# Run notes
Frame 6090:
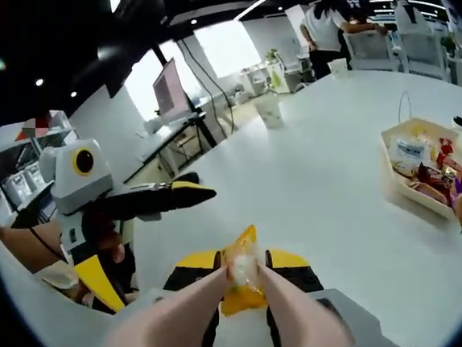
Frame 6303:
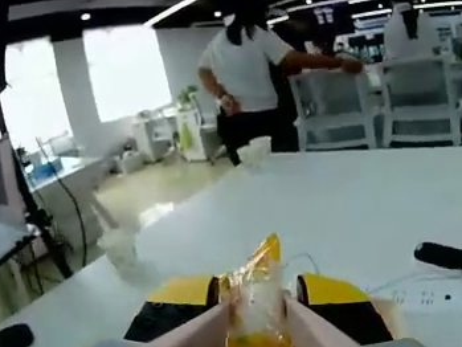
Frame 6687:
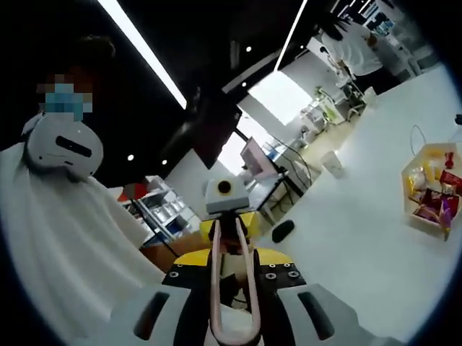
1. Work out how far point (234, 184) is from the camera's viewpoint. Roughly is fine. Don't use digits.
twenty-seven centimetres
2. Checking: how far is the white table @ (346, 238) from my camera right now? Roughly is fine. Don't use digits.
twenty-six centimetres
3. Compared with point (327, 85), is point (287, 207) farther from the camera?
no
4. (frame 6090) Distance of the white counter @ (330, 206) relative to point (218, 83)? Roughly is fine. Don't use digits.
four hundred seventy-seven centimetres
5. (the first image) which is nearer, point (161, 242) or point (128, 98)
point (161, 242)
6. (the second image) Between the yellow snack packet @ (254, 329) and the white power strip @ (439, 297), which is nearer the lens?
the yellow snack packet
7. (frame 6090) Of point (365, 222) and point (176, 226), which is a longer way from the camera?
point (176, 226)
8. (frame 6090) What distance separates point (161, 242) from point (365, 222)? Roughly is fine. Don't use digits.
thirty-four centimetres
